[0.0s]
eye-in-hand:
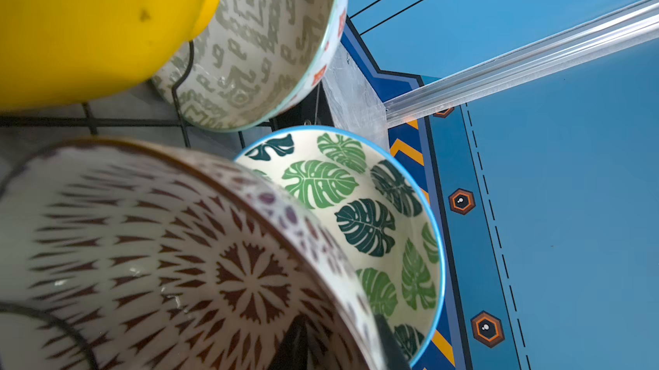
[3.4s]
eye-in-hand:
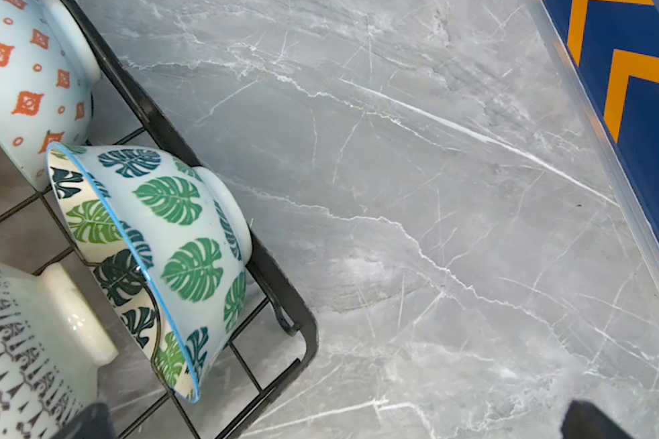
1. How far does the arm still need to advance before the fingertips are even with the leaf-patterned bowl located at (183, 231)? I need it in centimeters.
8.4 cm.
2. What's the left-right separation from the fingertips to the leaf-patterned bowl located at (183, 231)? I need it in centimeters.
Left: 6.2 cm.
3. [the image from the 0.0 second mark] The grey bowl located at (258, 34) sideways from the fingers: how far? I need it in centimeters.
Left: 5.2 cm.
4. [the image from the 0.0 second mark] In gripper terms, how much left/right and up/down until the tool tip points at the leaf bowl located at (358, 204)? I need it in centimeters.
Right: 1.0 cm, up: 0.5 cm.
